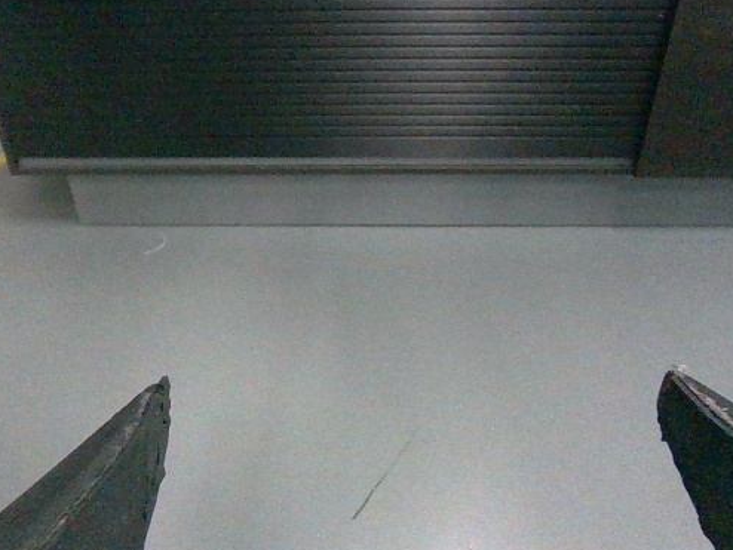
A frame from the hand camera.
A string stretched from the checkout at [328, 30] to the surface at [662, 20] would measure 62cm.
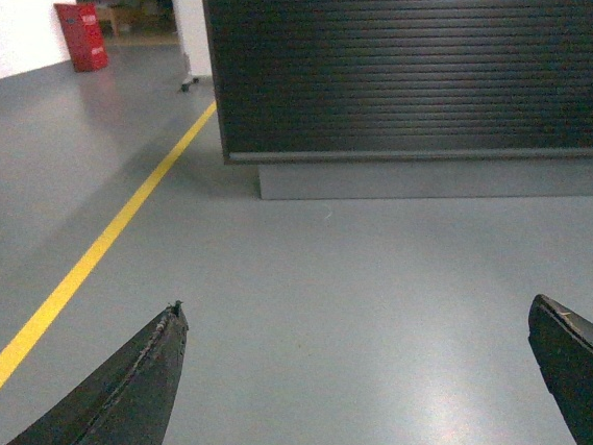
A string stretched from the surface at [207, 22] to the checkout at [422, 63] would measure 59cm.
